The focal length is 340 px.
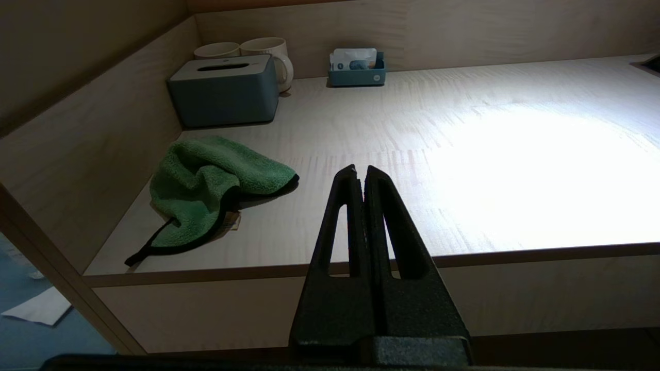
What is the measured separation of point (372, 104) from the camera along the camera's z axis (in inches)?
24.41

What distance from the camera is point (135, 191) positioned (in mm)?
445

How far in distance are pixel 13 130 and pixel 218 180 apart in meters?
0.177

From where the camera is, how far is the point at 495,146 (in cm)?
48.3

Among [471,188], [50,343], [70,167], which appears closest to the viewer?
[70,167]

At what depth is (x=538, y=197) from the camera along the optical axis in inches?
15.40

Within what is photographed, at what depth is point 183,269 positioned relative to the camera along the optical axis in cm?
34.2

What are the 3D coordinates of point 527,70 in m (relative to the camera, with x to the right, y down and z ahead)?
(0.413, -0.248, 0.696)

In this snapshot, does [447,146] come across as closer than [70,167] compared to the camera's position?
No

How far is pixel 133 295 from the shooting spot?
1.185 ft

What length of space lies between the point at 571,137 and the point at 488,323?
300mm

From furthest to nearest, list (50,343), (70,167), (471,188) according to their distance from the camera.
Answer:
(50,343)
(471,188)
(70,167)

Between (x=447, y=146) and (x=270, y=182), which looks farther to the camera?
(x=447, y=146)

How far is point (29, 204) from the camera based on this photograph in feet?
0.949

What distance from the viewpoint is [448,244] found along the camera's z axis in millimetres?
345

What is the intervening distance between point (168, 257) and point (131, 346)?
168 mm

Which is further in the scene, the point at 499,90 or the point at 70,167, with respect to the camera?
the point at 499,90

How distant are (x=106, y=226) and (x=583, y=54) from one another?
0.947 meters

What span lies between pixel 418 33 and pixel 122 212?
63.1cm

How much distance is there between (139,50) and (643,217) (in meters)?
0.661

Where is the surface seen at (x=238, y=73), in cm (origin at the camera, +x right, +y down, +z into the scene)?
(-14.7, -18.4, 52.9)

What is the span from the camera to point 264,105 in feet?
1.836

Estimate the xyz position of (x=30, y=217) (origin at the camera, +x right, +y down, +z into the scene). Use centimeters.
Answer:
(-26.4, 2.5, 29.0)
